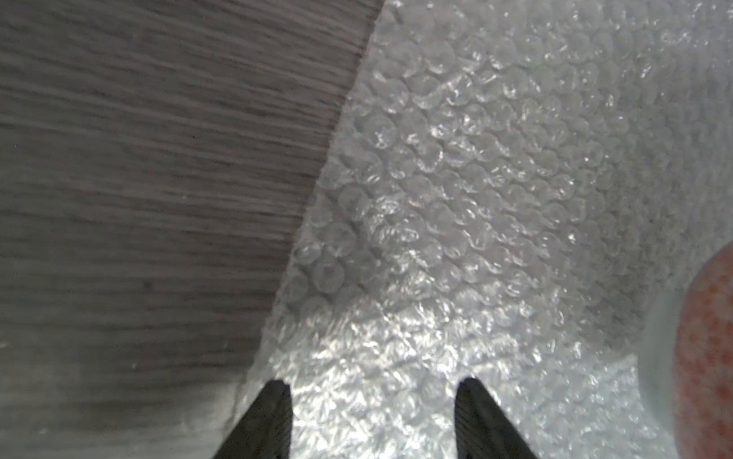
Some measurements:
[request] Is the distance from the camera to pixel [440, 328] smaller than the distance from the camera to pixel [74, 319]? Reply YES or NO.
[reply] NO.
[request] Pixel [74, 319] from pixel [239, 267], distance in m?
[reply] Approx. 0.037 m.
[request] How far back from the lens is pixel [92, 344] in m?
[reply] Approx. 0.090 m.
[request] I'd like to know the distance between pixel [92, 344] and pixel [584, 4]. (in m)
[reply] Approx. 0.167 m.
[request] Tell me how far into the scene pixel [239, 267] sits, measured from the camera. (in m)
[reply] Approx. 0.099 m.
